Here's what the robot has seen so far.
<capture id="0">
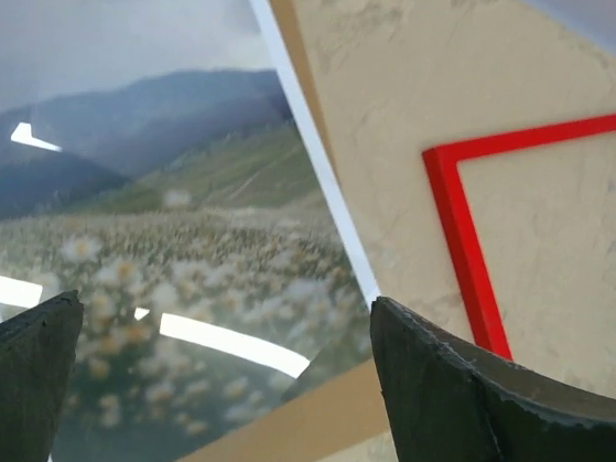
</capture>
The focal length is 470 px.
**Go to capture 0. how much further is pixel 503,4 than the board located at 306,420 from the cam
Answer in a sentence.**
From the camera, pixel 503,4 is more distant than the board located at 306,420 by 19.0 cm.

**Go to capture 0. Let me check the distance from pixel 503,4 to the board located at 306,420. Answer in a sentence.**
The real-world distance between pixel 503,4 and the board located at 306,420 is approximately 50.3 cm.

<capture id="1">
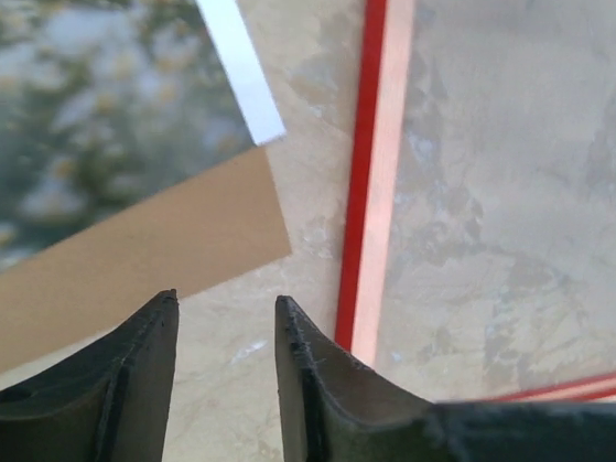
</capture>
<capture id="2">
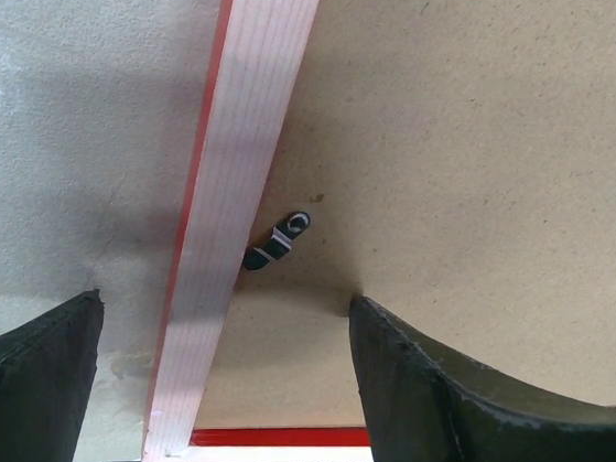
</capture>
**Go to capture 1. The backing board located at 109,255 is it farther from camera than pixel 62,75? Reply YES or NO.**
YES

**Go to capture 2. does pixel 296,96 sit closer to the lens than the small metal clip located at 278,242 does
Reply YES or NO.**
YES

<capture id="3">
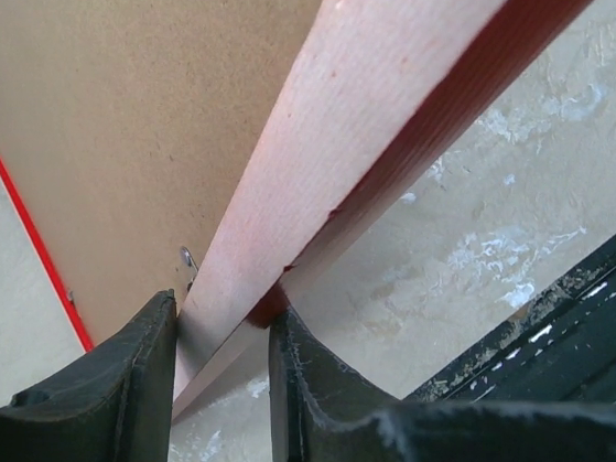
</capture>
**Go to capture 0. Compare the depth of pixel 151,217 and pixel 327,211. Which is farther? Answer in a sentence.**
In terms of distance to the camera, between pixel 151,217 and pixel 327,211 the larger belongs to pixel 327,211.

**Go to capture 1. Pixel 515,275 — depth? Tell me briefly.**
Pixel 515,275 is at a depth of 34.0 cm.

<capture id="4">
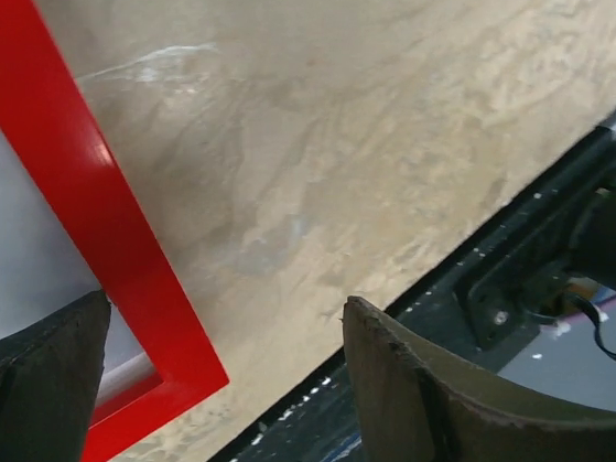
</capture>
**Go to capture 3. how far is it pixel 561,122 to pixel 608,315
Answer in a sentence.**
A straight line from pixel 561,122 to pixel 608,315 would be 13.6 cm long.

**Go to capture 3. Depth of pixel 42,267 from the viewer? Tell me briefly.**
The range from the camera to pixel 42,267 is 41.0 cm.

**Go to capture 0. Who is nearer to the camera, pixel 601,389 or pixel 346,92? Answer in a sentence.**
In the depth comparison of pixel 601,389 and pixel 346,92, the closer one is pixel 346,92.

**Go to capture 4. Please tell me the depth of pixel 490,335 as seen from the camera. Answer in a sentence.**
Relative to the camera, pixel 490,335 sits at a depth of 30.9 cm.

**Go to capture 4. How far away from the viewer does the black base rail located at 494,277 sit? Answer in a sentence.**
The distance from the camera to the black base rail located at 494,277 comes out to 27.8 cm.

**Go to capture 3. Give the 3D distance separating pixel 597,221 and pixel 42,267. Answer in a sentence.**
Measured in 3D, the distance from pixel 597,221 to pixel 42,267 is 44.7 cm.

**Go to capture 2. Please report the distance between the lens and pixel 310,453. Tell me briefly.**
Pixel 310,453 appears at a camera distance of 22.5 cm.

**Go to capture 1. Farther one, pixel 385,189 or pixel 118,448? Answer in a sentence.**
Out of pixel 385,189 and pixel 118,448, the one further from the camera is pixel 385,189.

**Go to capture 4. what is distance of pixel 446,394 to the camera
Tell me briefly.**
Pixel 446,394 lies at roughly 7.9 cm from the camera.

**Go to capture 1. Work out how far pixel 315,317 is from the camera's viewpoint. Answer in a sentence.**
The distance from the camera to pixel 315,317 comes out to 27.7 cm.

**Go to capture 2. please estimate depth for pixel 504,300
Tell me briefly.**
The camera sees pixel 504,300 at a depth of 18.6 cm.

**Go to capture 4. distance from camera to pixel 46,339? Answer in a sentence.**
Relative to the camera, pixel 46,339 sits at a depth of 9.5 cm.

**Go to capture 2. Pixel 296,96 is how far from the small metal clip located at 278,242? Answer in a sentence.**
Measured in 3D, the distance from the small metal clip located at 278,242 to pixel 296,96 is 4.5 cm.

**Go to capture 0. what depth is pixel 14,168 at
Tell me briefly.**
Pixel 14,168 is at a depth of 30.9 cm.

